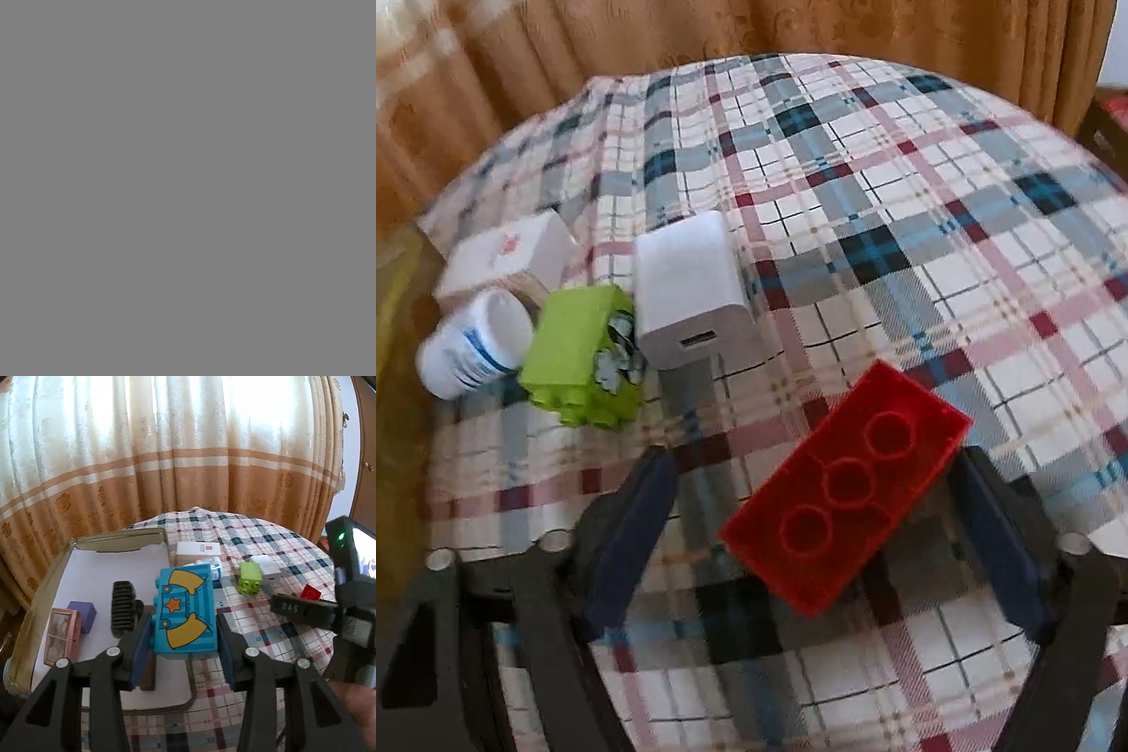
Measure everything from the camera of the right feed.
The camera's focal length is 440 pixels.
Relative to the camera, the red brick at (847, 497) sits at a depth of 0.101 m.
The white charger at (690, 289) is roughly 0.038 m across.
